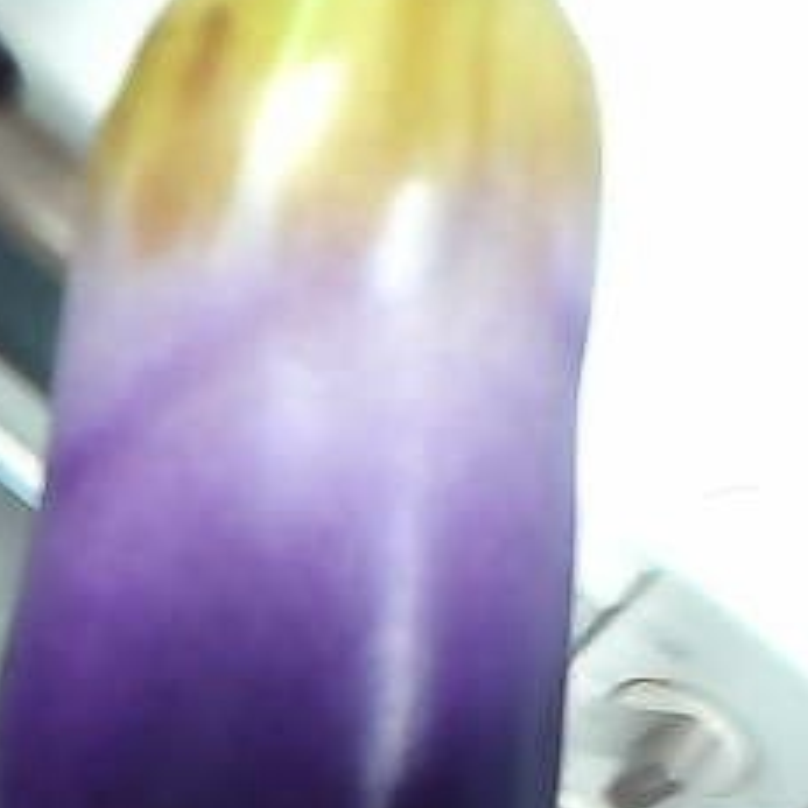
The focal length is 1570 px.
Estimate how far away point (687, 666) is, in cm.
36.2
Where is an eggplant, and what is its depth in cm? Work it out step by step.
Position in the image: (288, 774)
Opposite edges: (31, 556), (572, 583)
Size in the image = sqrt((572 - 31)**2 + (583 - 556)**2) = 542 px
Real size ~ 3.2 cm
Depth = focal length * real size / size in the image = 1570 * 3.2 / 542 = 9.3 cm
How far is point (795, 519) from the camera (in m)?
0.355
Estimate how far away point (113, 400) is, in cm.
9.1
